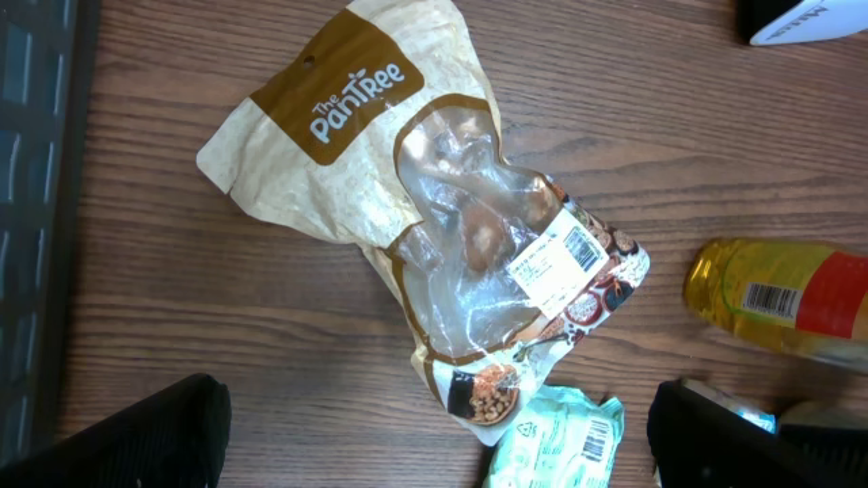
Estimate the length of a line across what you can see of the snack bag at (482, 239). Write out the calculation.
Physical span ~ 21.1 cm
Opposite edges: (297, 58), (582, 337)
Apparent span = sqrt((582 - 297)**2 + (337 - 58)**2) = 399 px
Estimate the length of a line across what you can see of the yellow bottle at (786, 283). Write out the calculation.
Physical span ~ 5.9 cm
Opposite edges: (771, 347), (796, 243)
Apparent span = sqrt((796 - 771)**2 + (347 - 243)**2) = 107 px
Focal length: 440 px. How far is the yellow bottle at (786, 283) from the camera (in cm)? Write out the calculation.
Depth = focal length * physical span / apparent span = 440 * 5.9 / 107 = 24.3 cm
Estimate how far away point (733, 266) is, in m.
0.261
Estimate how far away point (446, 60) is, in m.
0.224
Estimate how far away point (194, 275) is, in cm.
23.8
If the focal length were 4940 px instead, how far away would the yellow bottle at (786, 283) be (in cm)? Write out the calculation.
Depth = focal length * physical span / apparent span = 4940 * 5.9 / 107 = 272.4 cm
